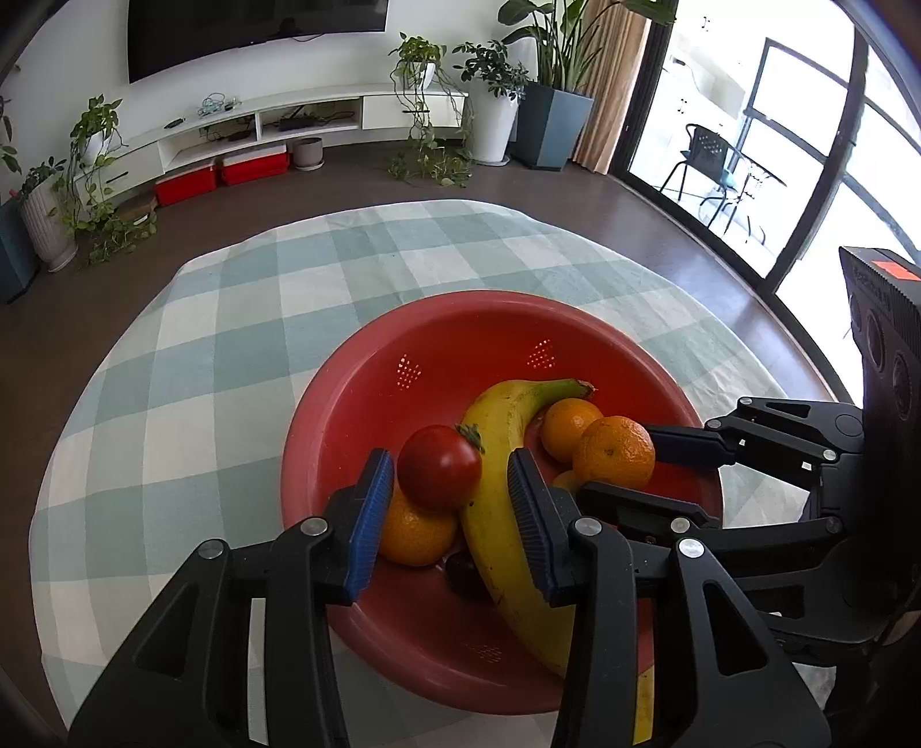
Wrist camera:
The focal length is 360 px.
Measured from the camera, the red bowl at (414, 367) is 18 centimetres away.
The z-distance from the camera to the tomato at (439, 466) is 11 centimetres.
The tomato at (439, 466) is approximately 3 centimetres in width.
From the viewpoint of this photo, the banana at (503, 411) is 17 centimetres away.
